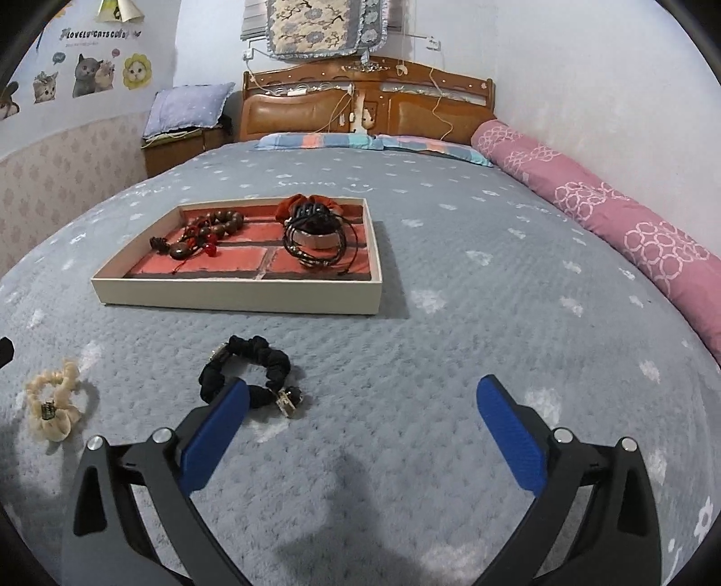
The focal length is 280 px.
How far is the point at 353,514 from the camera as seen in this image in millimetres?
113

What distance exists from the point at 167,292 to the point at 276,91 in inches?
77.57

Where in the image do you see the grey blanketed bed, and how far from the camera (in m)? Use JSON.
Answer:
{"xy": [451, 316], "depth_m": 0.249}

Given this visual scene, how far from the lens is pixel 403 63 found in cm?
138.2

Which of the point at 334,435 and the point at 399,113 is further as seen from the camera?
the point at 399,113

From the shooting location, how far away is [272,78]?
4.759 feet

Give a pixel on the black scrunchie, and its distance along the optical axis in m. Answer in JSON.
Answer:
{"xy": [253, 370], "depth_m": 0.187}

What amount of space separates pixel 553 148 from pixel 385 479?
1.485m

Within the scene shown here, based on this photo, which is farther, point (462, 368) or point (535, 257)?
point (535, 257)

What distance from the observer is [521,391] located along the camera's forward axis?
0.582 feet

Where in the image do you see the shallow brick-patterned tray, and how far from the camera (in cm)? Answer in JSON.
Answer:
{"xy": [235, 295], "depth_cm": 22.4}

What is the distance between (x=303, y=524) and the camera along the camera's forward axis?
10.5 cm

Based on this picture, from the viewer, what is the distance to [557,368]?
19.3 cm

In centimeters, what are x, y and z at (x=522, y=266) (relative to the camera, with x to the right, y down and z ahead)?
(22.3, -4.1, 33.9)

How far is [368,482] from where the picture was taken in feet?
0.424

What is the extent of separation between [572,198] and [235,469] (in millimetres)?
990

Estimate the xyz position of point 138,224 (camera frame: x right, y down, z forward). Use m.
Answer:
(-0.451, -0.145, 0.414)

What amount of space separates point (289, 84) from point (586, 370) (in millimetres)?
2142

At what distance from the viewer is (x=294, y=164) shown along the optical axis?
0.864 m

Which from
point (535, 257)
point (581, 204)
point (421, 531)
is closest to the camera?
point (421, 531)
